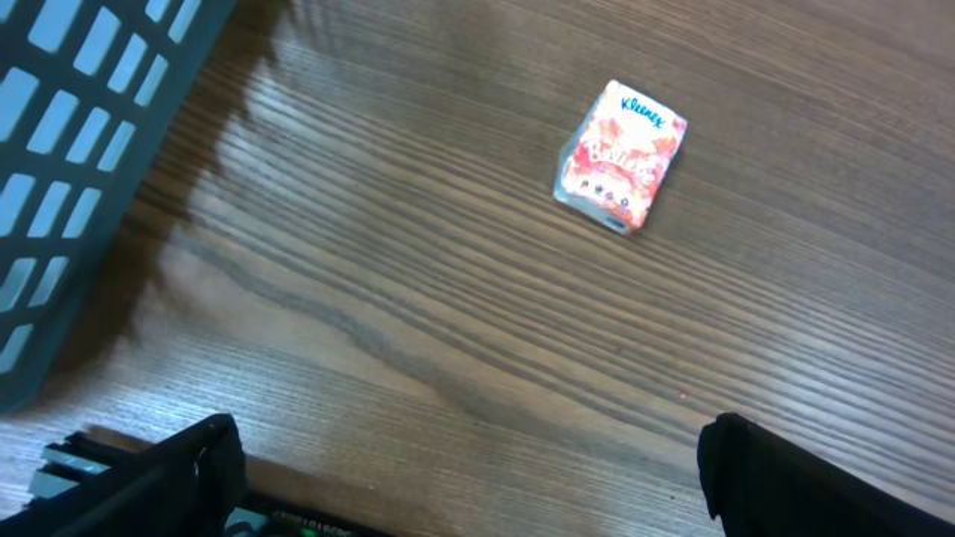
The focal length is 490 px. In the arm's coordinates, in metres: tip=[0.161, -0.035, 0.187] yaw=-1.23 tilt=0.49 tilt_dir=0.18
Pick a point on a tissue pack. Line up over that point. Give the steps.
Tissue pack: at (622, 157)
Going straight down, the gripper lands at: (449, 335)
Error right in the picture ≈ 0.098 m
Error up in the picture ≈ 0.104 m
Picture right, in the arm's axes = (cos(yaw), sin(yaw)) = (cos(-1.23), sin(-1.23)) = (0.334, -0.942)
Picture up, in the arm's axes = (-sin(yaw), cos(yaw)) = (0.942, 0.334)
Move = error right × picture right + error up × picture up = 0.098 × (0.334, -0.942) + 0.104 × (0.942, 0.334) = (0.131, -0.058) m
Target = tip + move = (0.161, -0.035) + (0.131, -0.058) = (0.292, -0.093) m
Distance to move = √(0.131² + (-0.058)²) = 0.143 m
Lined up before the move (within 0.02 m)? 0.143 ≥ 0.02, so no
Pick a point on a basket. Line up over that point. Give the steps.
Basket: at (75, 134)
Going straight down, the gripper lands at: (449, 335)
Error right in the picture ≈ -0.161 m
Error up in the picture ≈ 0.093 m
Picture right, in the arm's axes = (cos(yaw), sin(yaw)) = (cos(-1.23), sin(-1.23)) = (0.334, -0.942)
Picture up, in the arm's axes = (-sin(yaw), cos(yaw)) = (0.942, 0.334)
Move = error right × picture right + error up × picture up = -0.161 × (0.334, -0.942) + 0.093 × (0.942, 0.334) = (0.034, 0.183) m
Target = tip + move = (0.161, -0.035) + (0.034, 0.183) = (0.195, 0.148) m
Distance to move = √(0.034² + 0.183²) = 0.186 m
Lined up before the move (within 0.02 m)? 0.186 ≥ 0.02, so no
